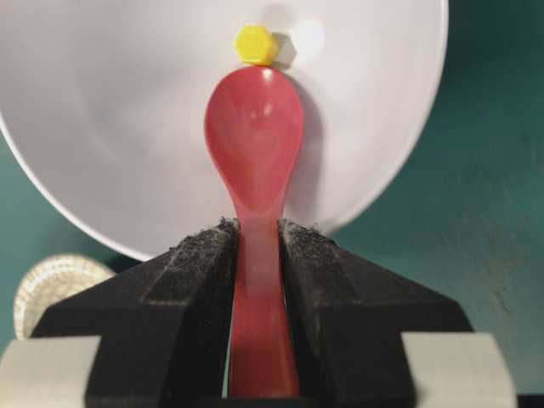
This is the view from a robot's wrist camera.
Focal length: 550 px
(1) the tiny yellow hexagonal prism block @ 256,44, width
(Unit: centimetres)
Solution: 1.8 centimetres
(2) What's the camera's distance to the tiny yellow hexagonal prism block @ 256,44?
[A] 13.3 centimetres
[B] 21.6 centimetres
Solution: [B]
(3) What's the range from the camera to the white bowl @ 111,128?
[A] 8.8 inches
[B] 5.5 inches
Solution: [A]
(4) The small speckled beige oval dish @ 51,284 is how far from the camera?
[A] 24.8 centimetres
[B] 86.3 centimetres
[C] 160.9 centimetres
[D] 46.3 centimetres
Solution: [A]
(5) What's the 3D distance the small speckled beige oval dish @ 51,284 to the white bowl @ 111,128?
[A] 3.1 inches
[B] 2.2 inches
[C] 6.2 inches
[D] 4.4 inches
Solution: [A]
